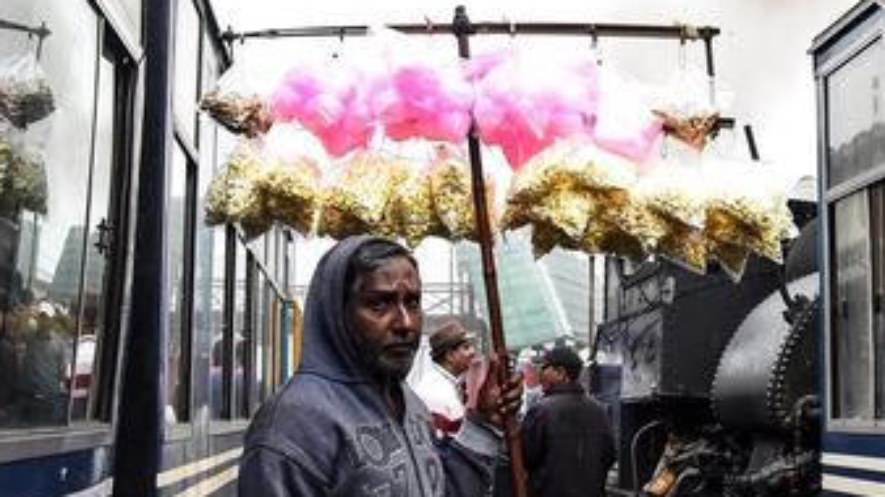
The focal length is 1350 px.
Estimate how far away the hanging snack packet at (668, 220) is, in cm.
406.6
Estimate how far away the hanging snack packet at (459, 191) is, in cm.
416.4
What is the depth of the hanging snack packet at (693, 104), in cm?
410.2
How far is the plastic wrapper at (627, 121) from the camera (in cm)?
406.6
